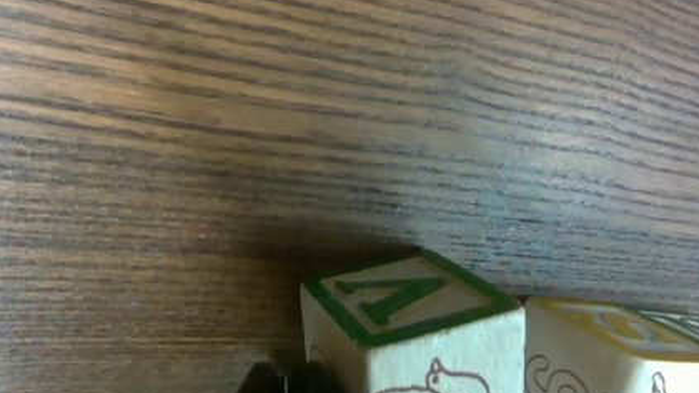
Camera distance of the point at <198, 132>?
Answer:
roughly 0.092 m
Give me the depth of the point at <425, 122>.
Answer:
roughly 0.110 m
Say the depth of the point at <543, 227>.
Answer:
roughly 0.128 m
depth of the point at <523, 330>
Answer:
roughly 0.092 m
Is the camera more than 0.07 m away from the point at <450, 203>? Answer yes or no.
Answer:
yes
